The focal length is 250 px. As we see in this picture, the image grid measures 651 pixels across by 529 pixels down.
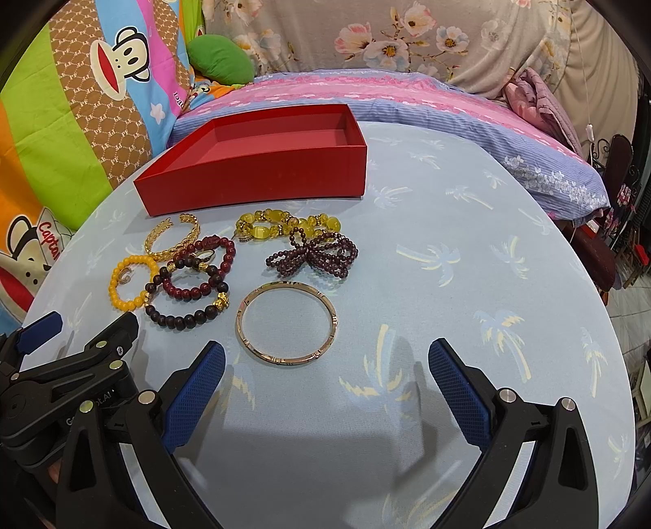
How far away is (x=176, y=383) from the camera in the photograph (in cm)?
7.3

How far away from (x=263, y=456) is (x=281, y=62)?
1407mm

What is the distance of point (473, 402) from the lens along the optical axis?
0.218 ft

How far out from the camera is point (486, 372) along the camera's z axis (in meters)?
0.115

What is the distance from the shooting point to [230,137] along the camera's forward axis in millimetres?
379

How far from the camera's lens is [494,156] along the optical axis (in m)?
0.425

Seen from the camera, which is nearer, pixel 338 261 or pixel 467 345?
pixel 467 345

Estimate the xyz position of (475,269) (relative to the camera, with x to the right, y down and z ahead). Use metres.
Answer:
(0.111, -0.003, 0.165)

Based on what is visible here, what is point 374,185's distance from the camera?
24.5 centimetres

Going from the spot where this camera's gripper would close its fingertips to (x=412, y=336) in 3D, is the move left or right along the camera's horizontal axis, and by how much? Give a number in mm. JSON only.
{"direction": "right", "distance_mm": 48}

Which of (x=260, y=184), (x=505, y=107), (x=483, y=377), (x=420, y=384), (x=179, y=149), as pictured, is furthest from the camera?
(x=505, y=107)

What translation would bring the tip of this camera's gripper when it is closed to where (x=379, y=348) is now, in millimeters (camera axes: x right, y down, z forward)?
(28, 4, 3)

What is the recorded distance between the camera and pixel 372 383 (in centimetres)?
12.0

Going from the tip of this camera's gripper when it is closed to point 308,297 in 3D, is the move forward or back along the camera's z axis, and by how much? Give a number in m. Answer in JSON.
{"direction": "forward", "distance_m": 0.028}

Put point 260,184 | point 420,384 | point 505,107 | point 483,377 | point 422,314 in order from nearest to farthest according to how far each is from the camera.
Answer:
point 483,377, point 420,384, point 422,314, point 260,184, point 505,107

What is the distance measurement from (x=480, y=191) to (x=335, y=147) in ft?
0.587

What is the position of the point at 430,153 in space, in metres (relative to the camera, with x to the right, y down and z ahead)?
(0.149, -0.173, 0.310)

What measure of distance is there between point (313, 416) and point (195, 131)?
39.9 centimetres

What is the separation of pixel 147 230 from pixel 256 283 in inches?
6.47

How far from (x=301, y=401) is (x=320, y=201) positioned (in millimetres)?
172

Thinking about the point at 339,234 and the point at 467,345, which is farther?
the point at 339,234

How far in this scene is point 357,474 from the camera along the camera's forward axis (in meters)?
0.088

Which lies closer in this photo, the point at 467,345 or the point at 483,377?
the point at 483,377

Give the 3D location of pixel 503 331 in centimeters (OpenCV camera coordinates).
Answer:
(11.4, 3.7, 13.1)

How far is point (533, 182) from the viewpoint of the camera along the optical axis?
16.23 inches

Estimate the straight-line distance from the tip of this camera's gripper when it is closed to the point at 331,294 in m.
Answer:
0.037
